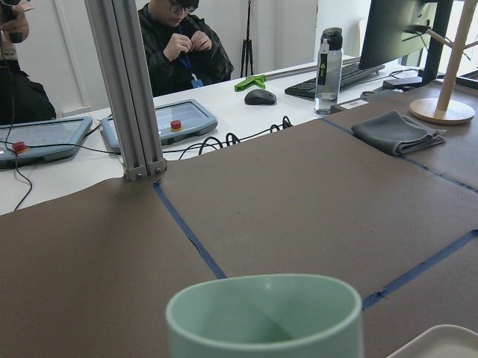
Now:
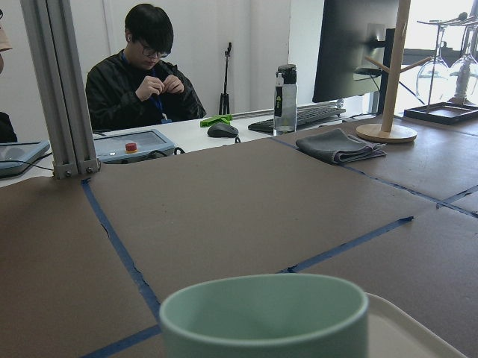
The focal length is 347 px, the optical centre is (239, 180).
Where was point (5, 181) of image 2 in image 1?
[61, 165]
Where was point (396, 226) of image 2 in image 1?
[470, 239]
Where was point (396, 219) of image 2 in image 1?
[469, 230]
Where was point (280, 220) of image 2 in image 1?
[356, 232]
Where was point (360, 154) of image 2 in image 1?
[420, 143]
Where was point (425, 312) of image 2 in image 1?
out of view
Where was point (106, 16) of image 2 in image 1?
out of view
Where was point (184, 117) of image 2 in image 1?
[213, 76]
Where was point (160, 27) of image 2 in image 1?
out of view
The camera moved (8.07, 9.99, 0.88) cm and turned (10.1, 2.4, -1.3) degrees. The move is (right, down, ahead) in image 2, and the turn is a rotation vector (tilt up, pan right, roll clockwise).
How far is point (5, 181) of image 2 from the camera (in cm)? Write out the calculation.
In image 1: (61, 165)
Lens distortion: small
With the camera's turn undone = (61, 165) rotated by (-10.1, -2.4, 1.3) degrees = (41, 222)
Disparity in y = 222 − 181 = 41 px
Pixels from centre = 222 − 180 = 42 px
Depth = (focal length × move down − pixels from centre × move ahead) / disparity = (347 × 9.99 − 42 × 0.88) / 41 = (3466.53 − 36.96) / 41 = 3429.57 / 41 = 83.6 cm
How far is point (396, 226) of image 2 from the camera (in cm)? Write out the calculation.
In image 1: (470, 239)
Lens distortion: small
With the camera's turn undone = (470, 239) rotated by (-10.1, -2.4, 1.3) degrees = (458, 307)
Disparity in y = 307 − 226 = 81 px
Pixels from centre = 307 − 180 = 127 px
Depth = (focal length × move down − pixels from centre × move ahead) / disparity = (347 × 9.99 − 127 × 0.88) / 81 = (3466.53 − 111.76) / 81 = 3354.77 / 81 = 41.4 cm
